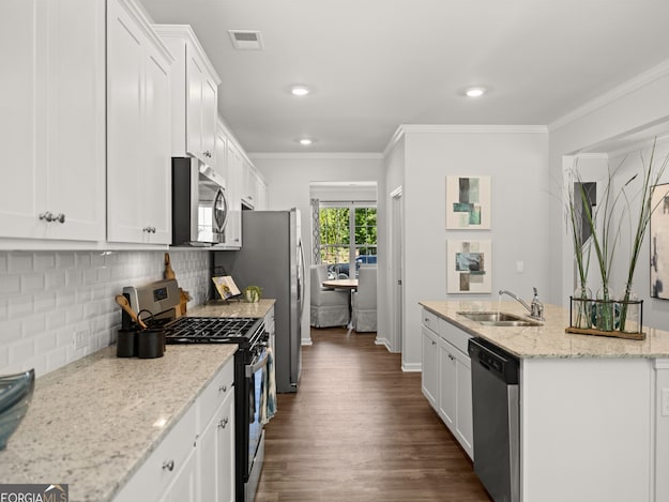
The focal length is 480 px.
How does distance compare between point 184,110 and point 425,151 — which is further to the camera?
point 425,151

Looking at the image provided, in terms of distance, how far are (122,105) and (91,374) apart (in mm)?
1014

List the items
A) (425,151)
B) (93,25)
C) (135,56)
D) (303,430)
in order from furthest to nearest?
(425,151), (303,430), (135,56), (93,25)

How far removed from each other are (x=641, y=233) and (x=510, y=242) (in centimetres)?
300

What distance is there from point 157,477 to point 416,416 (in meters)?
3.00

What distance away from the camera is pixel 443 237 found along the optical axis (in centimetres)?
528

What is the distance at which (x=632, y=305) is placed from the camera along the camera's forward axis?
7.89 ft

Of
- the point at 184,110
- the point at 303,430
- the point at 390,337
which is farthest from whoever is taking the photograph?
the point at 390,337

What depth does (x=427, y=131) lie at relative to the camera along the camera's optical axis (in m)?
5.25

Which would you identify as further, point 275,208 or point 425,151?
point 275,208

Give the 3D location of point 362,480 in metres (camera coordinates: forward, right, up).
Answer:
(2.84, 0.17, -1.37)

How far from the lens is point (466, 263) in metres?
5.25

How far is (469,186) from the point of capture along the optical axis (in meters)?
5.27

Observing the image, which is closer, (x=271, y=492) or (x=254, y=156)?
(x=271, y=492)

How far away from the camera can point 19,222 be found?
1141 millimetres

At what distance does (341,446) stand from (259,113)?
10.4ft

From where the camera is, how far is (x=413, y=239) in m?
5.24

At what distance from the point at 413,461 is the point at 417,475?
192mm

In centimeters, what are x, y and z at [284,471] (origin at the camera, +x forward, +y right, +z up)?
(296, -31, -137)

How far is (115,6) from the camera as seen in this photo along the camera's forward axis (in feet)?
5.57

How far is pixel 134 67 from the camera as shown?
1907mm

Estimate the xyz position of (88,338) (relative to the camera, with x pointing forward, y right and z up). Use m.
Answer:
(2.12, -1.10, -0.39)

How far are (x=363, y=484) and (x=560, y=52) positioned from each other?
3110mm
